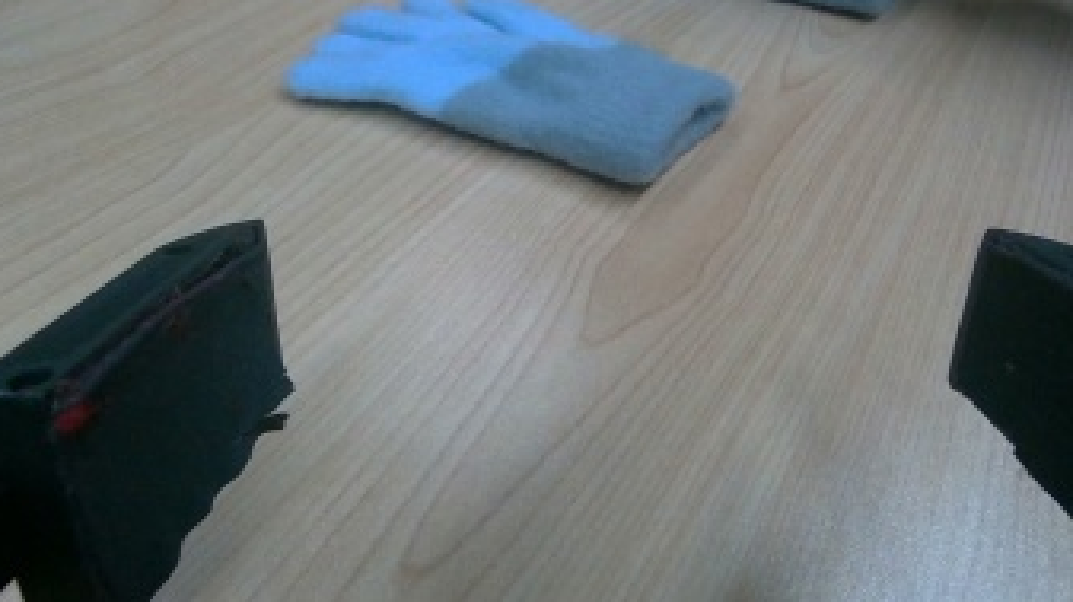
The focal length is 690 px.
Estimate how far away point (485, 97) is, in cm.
20.2
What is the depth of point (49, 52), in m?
0.238
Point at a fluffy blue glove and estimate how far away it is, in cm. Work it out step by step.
Position in the image: (479, 62)
Opposite edges: (339, 29), (712, 128)
Apparent size = sqrt((712 - 339)^2 + (128 - 29)^2) = 386 px
Actual size ≈ 12.8 cm
Depth = focal length * actual size / apparent size = 690 * 12.8 / 386 = 22.9 cm
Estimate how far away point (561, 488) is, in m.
0.128
